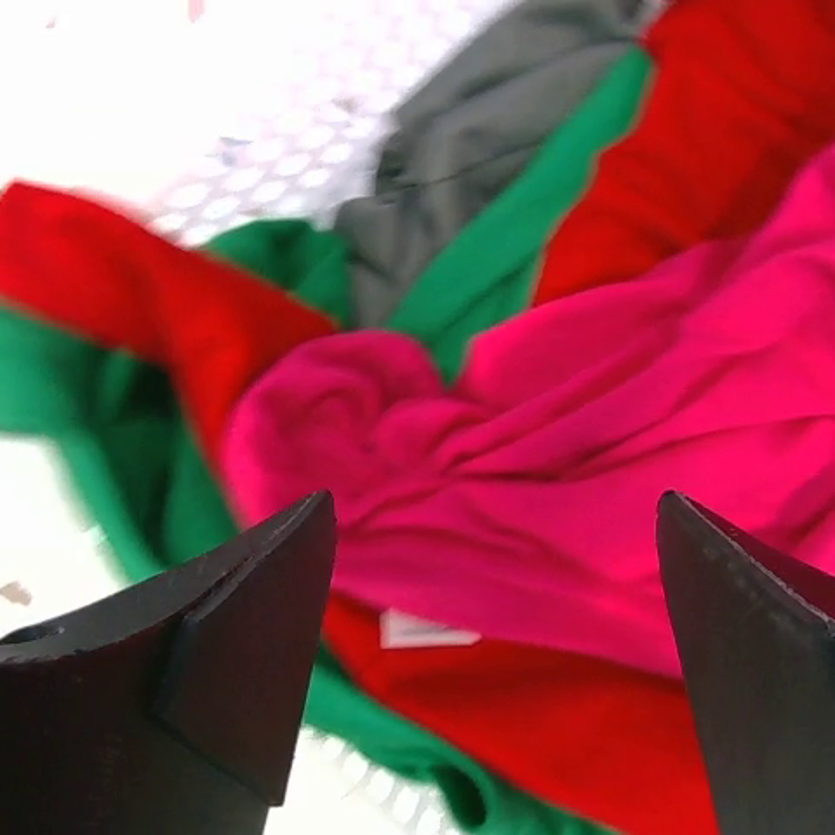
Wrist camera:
[INFO] forward reach from the gripper tips to the pink fabric at (x=828, y=374) (cm): 4.4
[INFO] hand lateral shift for the pink fabric at (x=828, y=374) (cm): right by 8.8
